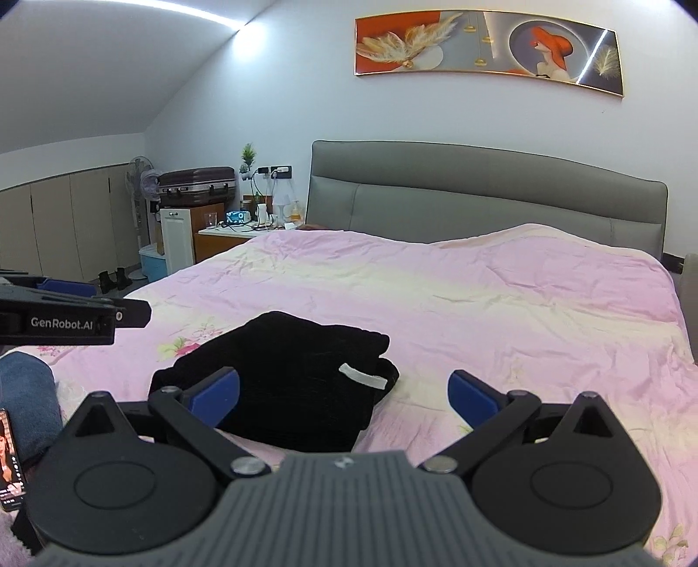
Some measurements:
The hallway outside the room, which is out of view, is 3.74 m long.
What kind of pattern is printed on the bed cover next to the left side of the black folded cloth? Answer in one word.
Floral
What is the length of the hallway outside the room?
3.74 m
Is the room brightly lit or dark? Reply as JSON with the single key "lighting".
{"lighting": "bright"}
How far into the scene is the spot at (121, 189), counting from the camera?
2.52 metres
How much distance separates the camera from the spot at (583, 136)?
1.09 metres
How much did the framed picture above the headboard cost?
The photo doesn't show what the picture cost, so I can't tell.
